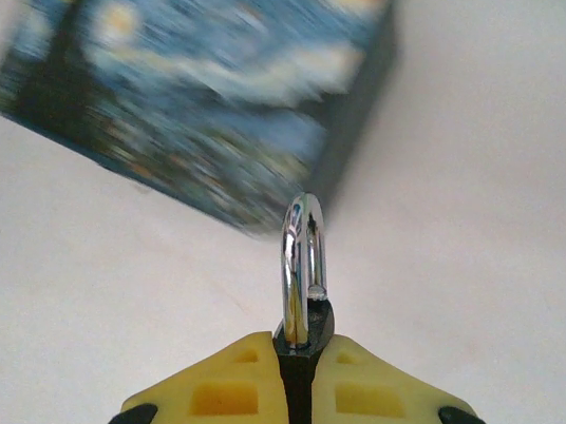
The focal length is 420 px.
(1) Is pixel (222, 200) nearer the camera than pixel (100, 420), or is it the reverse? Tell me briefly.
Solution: pixel (222, 200)
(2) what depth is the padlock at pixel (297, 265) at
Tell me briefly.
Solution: 3.4 in from the camera.
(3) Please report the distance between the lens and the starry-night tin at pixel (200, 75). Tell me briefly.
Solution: The camera is 6.8 in from the starry-night tin at pixel (200, 75).
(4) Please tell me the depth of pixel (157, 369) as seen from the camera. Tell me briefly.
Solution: I'd estimate 9.6 in.
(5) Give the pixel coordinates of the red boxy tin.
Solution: I'd need a view that shows the red boxy tin, and this one doesn't.
